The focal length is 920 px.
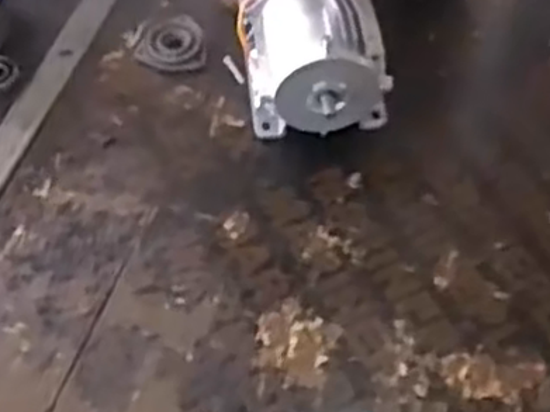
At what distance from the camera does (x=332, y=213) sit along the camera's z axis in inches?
30.86

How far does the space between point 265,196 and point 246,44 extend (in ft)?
0.451

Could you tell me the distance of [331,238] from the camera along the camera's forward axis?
77.0cm

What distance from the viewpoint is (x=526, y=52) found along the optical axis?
896 millimetres

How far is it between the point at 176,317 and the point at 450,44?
1.284 feet

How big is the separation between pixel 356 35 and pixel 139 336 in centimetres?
29.9

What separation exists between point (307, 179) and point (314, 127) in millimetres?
45

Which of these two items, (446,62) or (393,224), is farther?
(446,62)

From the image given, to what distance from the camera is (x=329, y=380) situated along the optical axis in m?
0.695

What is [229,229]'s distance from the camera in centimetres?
77.4

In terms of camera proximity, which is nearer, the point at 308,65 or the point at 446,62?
the point at 308,65

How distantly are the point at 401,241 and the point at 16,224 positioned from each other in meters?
0.324

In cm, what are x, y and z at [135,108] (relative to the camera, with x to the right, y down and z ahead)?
(-12.7, -8.8, 85.2)

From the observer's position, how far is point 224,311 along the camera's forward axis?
0.730 m

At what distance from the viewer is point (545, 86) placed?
87.5 cm

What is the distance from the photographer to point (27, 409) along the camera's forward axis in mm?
688

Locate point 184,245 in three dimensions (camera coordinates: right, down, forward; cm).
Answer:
(-7.4, 3.3, 76.8)

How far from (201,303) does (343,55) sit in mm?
229

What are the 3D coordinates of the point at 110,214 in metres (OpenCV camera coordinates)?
(-0.139, 0.008, 0.789)

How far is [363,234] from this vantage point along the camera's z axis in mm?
772
